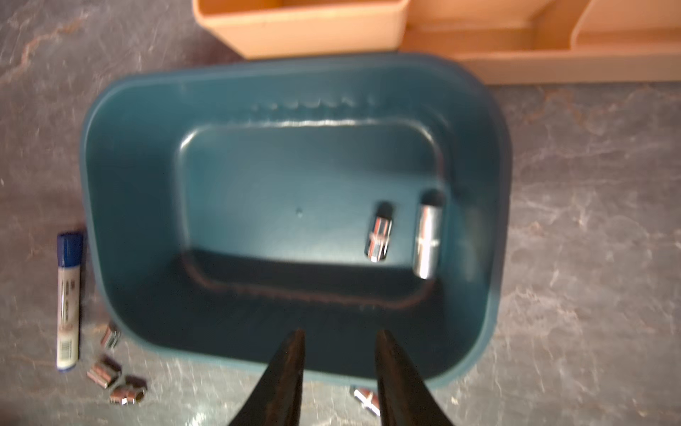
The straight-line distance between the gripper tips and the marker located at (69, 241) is 11.6 in.
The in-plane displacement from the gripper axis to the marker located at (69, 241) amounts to 10.3 in left and 1.7 in down.
